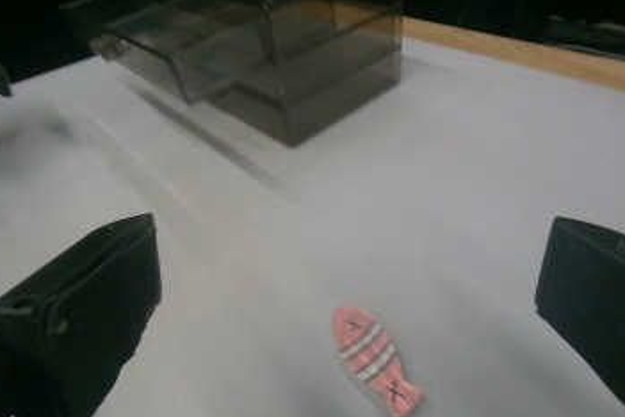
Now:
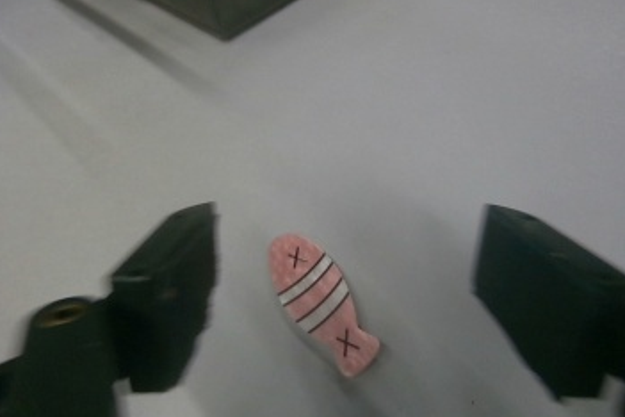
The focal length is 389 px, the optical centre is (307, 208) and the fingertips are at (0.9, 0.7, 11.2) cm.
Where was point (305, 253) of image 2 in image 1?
[361, 321]
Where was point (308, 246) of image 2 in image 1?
[363, 315]
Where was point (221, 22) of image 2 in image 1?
[289, 132]
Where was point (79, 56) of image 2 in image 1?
[176, 155]
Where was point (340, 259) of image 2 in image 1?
[389, 326]
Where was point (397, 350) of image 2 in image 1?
[435, 400]
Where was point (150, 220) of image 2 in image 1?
[236, 288]
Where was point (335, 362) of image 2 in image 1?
[385, 406]
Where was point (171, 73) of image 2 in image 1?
[249, 172]
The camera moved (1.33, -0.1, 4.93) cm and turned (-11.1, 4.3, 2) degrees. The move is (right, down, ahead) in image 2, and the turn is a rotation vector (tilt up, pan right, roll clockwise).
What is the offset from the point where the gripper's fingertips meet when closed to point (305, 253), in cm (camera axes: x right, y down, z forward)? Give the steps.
Match in image 1: (361, 321)
Lens distortion: small
Without the rotation = (361, 321) rotated by (11.1, -4.3, -2) degrees = (332, 241)
Parallax in x = 332 - 305 = 27 px
Pixels from centre = 332 - 307 = 25 px
Depth = (focal length * move right - pixels from centre * move ahead) / parallax = (389 * 1.33 - 25 * 4.93) / 27 = (517.37 - 123.25) / 27 = 394.12 / 27 = 14.6 cm
Right of the camera = (x - centre x) * depth / focal length = (305 - 307) * 14.6 / 389 = -0.1 cm
Down from the camera = (y - centre y) * depth / focal length = (253 - 208) * 14.6 / 389 = 1.7 cm
From the fingertips = (right, down, depth) - fingertips = (-0.1, 1.7, 14.6) - (0.9, 0.7, 11.2) = (-1.0, 1.0, 3.4) cm
Between the fingers? no
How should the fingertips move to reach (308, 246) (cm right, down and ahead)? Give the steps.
Match in image 1: (363, 315)
Lens distortion: small
Without the rotation = (363, 315) rotated by (11.1, -4.3, -2) degrees = (334, 235)
Parallax in x = 334 - 308 = 26 px
Pixels from centre = 334 - 307 = 27 px
Depth = (focal length * move right - pixels from centre * move ahead) / parallax = (389 * 1.33 - 27 * 4.93) / 26 = (517.37 - 133.11) / 26 = 384.26 / 26 = 14.8 cm
Right of the camera = (x - centre x) * depth / focal length = (308 - 307) * 14.8 / 389 = 0.0 cm
Down from the camera = (y - centre y) * depth / focal length = (246 - 208) * 14.8 / 389 = 1.4 cm
From the fingertips = (right, down, depth) - fingertips = (0.0, 1.4, 14.8) - (0.9, 0.7, 11.2) = (-0.9, 0.7, 3.6) cm
Between the fingers? no
